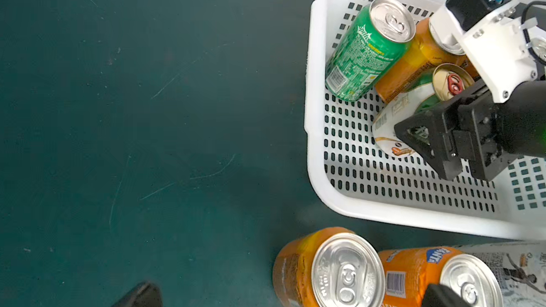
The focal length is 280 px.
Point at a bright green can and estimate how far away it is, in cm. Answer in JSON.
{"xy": [366, 51], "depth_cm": 29.2}
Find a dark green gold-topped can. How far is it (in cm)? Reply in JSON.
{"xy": [452, 82], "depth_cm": 27.8}
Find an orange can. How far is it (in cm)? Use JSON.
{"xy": [411, 65], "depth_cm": 31.7}
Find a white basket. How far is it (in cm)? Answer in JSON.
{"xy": [312, 73], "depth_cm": 25.6}
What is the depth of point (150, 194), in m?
0.282
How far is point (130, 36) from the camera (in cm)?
34.1
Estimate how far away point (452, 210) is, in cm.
35.5
